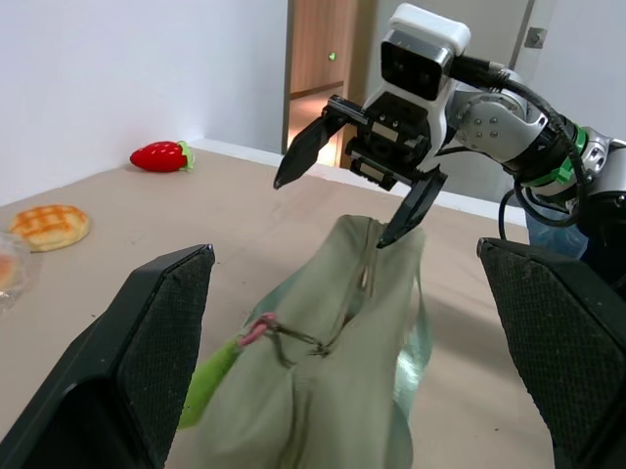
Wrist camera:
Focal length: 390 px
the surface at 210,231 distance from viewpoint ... 563 mm
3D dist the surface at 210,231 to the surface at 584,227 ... 451 mm
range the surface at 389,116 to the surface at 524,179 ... 144 mm
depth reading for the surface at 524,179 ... 322 mm
